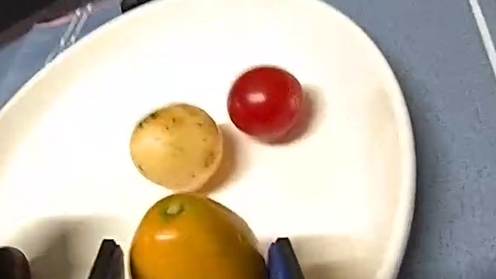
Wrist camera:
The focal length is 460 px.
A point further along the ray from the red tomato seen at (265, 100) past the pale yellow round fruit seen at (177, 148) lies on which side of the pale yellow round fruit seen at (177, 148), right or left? left
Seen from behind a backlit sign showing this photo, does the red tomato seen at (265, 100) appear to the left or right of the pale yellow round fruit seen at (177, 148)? left
